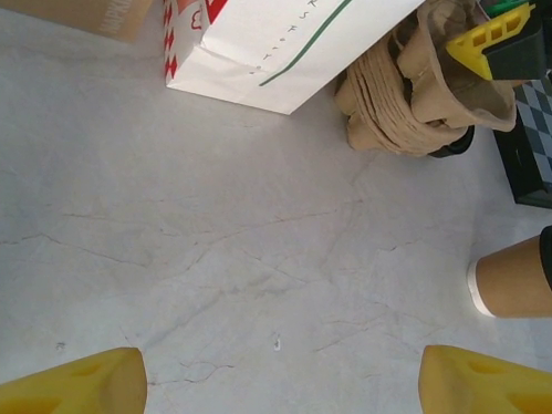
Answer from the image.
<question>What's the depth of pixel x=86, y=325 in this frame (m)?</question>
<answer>0.235 m.</answer>
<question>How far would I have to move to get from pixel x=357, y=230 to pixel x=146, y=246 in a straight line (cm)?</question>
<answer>19.0 cm.</answer>
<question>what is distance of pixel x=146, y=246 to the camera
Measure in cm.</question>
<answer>26.9 cm.</answer>
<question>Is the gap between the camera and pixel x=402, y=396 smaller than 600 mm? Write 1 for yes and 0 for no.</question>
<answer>1</answer>
